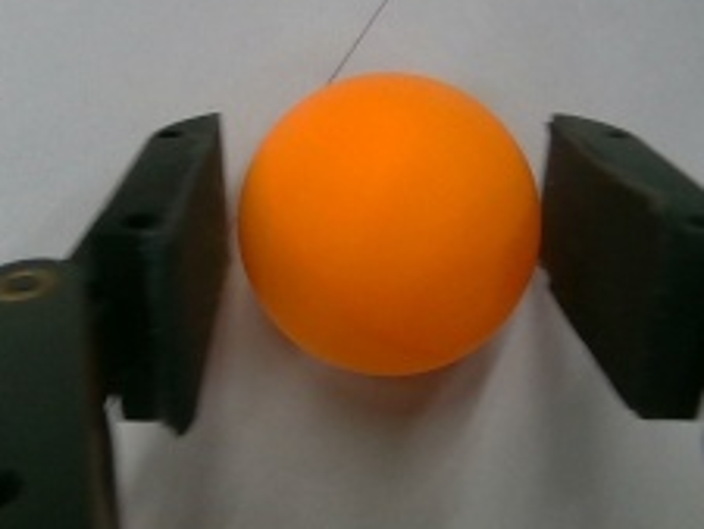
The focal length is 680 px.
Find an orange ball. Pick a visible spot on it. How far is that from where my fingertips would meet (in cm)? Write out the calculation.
Where the fingertips would meet: pixel (370, 199), depth ≈ 10.8 cm
Orange ball: pixel (389, 198), depth ≈ 8.0 cm
Forward = object depth - fingertip depth = 8.0 - 10.8 = -2.8 cm
Right of the fingertips ≈ 0.1 cm
Down from the fingertips ≈ 0.1 cm
Straight-line distance = √(forward² + right² + down²) = √((-2.8)² + 0.1² + 0.1²) = 2.8 cm
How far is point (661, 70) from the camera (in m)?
0.13
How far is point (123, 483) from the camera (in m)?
0.10
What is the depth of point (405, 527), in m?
0.10
